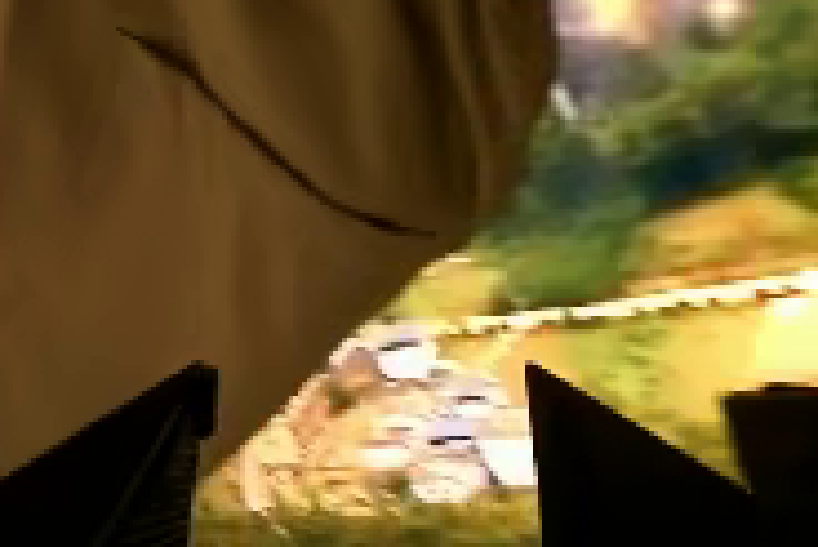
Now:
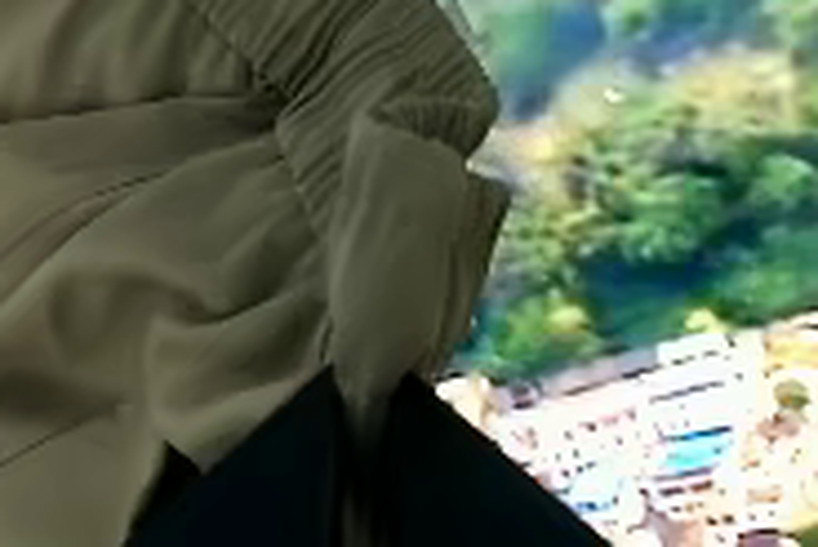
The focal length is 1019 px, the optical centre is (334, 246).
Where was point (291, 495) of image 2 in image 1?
on the gripper
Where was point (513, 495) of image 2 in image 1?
on the gripper
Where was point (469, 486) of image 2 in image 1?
on the gripper
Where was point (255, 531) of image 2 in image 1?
on the gripper
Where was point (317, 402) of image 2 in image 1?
on the gripper
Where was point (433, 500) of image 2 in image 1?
on the gripper
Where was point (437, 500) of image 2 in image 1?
on the gripper
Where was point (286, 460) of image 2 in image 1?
on the gripper
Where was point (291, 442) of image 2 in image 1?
on the gripper
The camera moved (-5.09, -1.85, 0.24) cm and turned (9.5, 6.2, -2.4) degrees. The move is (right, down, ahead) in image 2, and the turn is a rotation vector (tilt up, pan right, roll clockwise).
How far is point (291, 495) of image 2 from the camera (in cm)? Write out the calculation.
In image 1: it moves with the camera, so can't triangulate
Estimated depth ≈ 11.7 cm
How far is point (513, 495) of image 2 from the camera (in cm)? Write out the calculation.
In image 1: it moves with the camera, so can't triangulate
Estimated depth ≈ 11.7 cm
